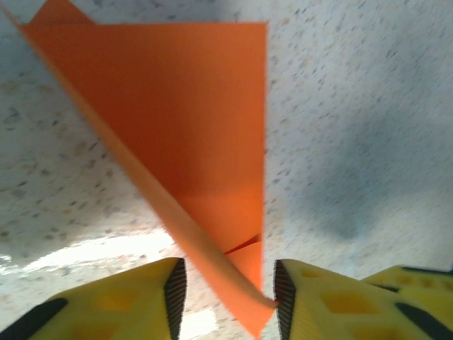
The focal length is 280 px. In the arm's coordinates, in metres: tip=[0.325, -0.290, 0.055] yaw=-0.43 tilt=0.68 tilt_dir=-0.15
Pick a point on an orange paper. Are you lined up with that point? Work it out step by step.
Orange paper: at (170, 95)
Going straight down, the gripper lands at: (176, 225)
Gap right in the picture ≈ 0.001 m
Gap up in the picture ≈ 0.057 m
Picture right, in the arm's axes = (cos(yaw), sin(yaw)) = (cos(-0.43), sin(-0.43)) = (0.909, -0.417)
Picture up, in the arm's axes = (-sin(yaw), cos(yaw)) = (0.417, 0.909)
Move = gap right · picture right + gap up · picture up = 0.001 · (0.909, -0.417) + 0.057 · (0.417, 0.909) = (0.025, 0.051) m
Target = tip + move = (0.325, -0.290) + (0.025, 0.051) = (0.350, -0.239) m
Distance to move = √(0.025² + 0.051²) = 0.057 m
Lined up (within 0.02 m)? 0.057 ≥ 0.02, so no
